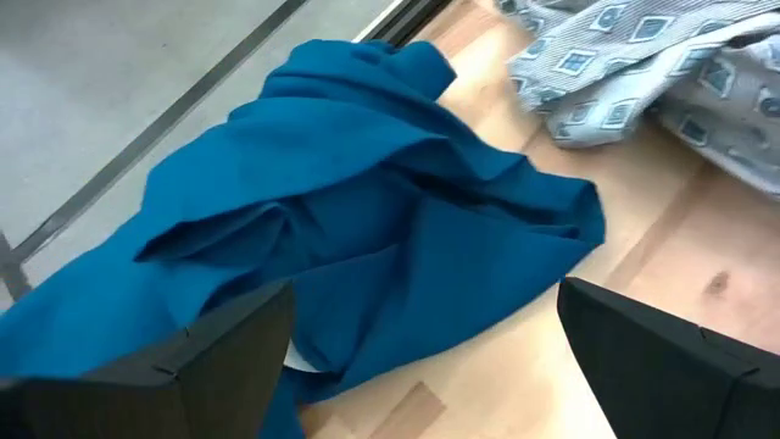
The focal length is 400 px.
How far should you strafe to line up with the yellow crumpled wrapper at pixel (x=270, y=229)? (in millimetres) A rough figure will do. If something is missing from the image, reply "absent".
absent
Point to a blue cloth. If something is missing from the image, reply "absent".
(x=366, y=207)
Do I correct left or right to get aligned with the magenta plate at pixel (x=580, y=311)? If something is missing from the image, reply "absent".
absent
